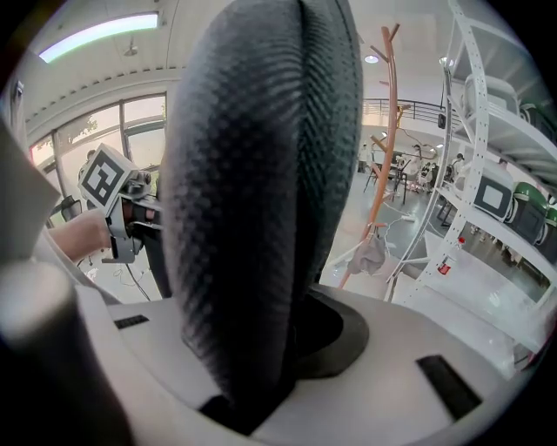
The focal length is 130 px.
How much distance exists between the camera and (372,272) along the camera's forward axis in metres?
0.508

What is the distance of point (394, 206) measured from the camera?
203.5 centimetres

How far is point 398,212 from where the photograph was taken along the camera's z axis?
178.9cm

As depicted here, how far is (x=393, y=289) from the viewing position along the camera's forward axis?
84.5cm

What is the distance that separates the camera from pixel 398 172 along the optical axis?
7.041 ft

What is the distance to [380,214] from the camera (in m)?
1.743

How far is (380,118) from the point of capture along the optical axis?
3.595 m

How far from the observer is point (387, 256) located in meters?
1.047

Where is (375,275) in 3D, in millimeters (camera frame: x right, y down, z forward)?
(1022, 600, 1139)

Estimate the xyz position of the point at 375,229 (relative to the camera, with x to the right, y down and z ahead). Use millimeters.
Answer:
(437, 48, 514)

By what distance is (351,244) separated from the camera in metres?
1.345

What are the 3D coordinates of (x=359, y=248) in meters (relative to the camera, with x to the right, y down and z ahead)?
(0.378, 0.140, 0.555)
